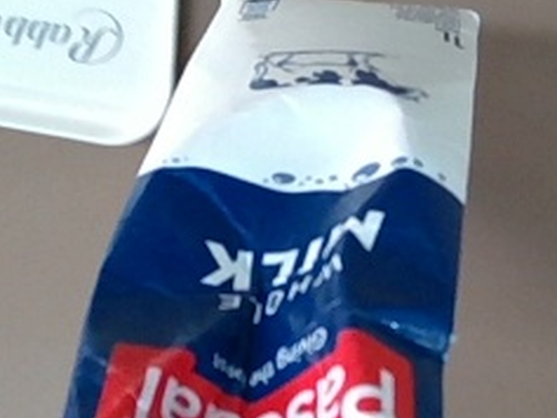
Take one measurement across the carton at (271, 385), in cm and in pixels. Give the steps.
Actual size ≈ 5.3 cm
Edges: (73, 382), (442, 388)
Size in the image = √((442 − 73)² + (388 − 382)²) = 369 px
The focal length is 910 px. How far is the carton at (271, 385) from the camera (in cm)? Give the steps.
Depth = focal length × actual size ÷ size in the image = 910 × 5.3 ÷ 369 = 13.1 cm
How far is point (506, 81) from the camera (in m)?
0.41
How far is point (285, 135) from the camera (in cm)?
18.2
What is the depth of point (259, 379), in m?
0.14
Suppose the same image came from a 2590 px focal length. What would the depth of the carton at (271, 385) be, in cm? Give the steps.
Depth = focal length × actual size ÷ size in the image = 2590 × 5.3 ÷ 369 = 37.2 cm
